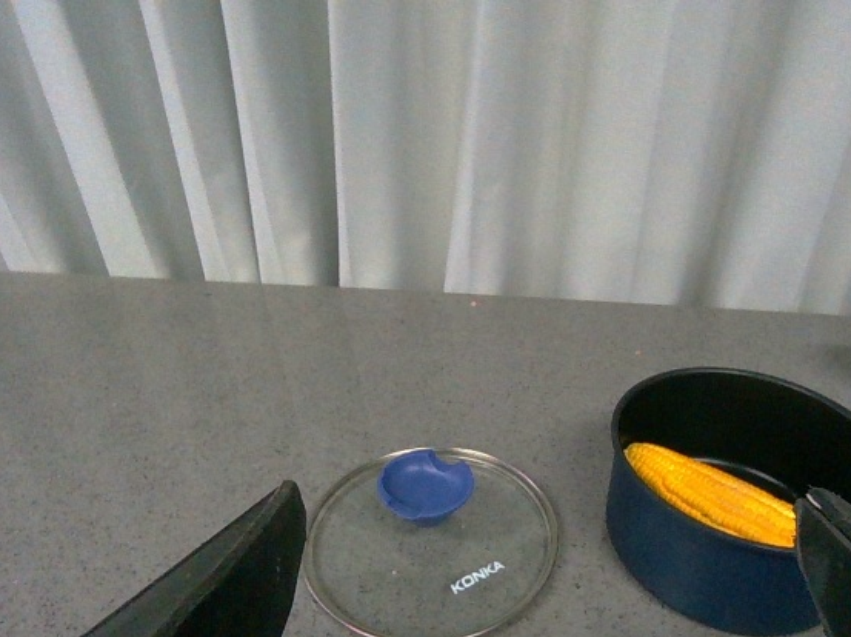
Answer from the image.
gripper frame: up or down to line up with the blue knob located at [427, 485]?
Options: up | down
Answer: down
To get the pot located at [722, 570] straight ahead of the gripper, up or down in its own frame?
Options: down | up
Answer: down
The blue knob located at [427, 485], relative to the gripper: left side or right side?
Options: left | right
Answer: left
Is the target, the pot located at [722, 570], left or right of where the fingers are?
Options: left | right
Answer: right
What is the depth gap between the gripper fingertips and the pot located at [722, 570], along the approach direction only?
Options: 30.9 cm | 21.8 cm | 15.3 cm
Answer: 15.3 cm
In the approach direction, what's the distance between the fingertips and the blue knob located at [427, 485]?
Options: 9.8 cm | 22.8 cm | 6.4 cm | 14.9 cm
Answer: 22.8 cm
